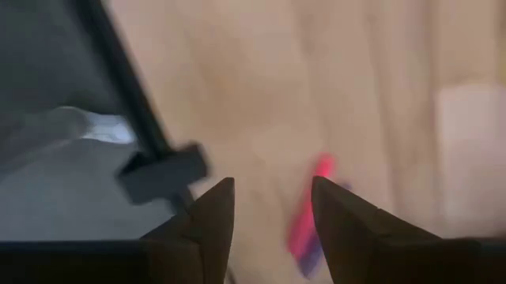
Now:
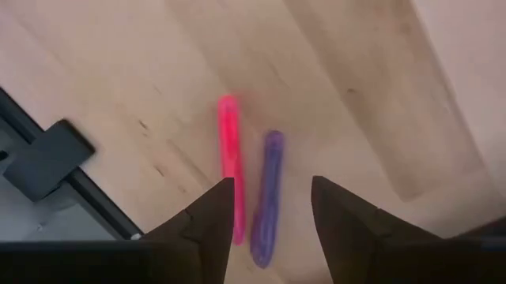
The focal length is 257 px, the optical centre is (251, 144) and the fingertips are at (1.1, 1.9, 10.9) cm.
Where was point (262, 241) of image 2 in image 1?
[314, 258]
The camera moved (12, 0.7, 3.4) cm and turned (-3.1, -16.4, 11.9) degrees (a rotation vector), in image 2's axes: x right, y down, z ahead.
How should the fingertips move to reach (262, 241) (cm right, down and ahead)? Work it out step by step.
Same point in image 1: (314, 258)
Lens distortion: small
With the camera's turn undone = (314, 258) rotated by (3.1, 16.4, -11.9) degrees = (422, 231)
Parallax in x = 422 − 262 = 160 px
Pixels from centre = 422 − 251 = 171 px
Depth = (focal length × move right − pixels from centre × move ahead) ÷ parallax = (257 × 12 − 171 × 3.4) ÷ 160 = (3084 − 581.4) ÷ 160 = 2502.6 ÷ 160 = 15.6 cm
Right of the camera = (x − centre x) × depth ÷ focal length = (262 − 251) × 15.6 ÷ 257 = 0.7 cm
Down from the camera = (y − centre y) × depth ÷ focal length = (241 − 144) × 15.6 ÷ 257 = 5.9 cm
From the fingertips = (right, down, depth) − fingertips = (0.7, 5.9, 15.6) − (1.1, 1.9, 10.9) = (-0.4, 4.0, 4.7) cm
Between the fingers? no
